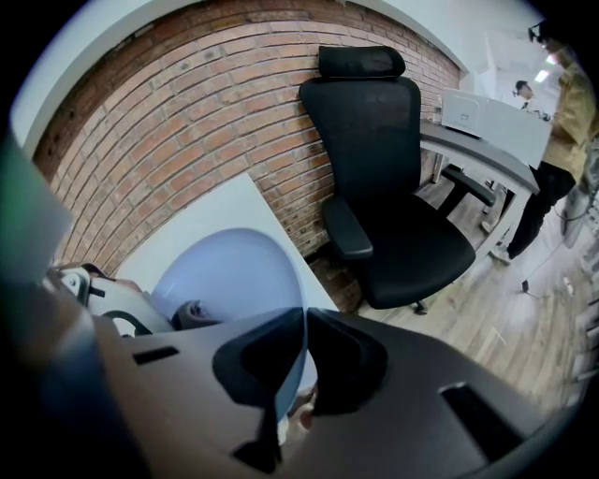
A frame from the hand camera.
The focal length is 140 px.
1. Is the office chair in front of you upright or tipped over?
The office chair is upright.
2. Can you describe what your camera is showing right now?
My gripper is over a white surface with a round bluish item on it, next to a black office chair and a brick wall, with people in the background at the right.
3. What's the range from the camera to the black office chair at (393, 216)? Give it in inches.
22.2 in.
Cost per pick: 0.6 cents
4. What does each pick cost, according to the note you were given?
Each pick costs 0.6 cents.
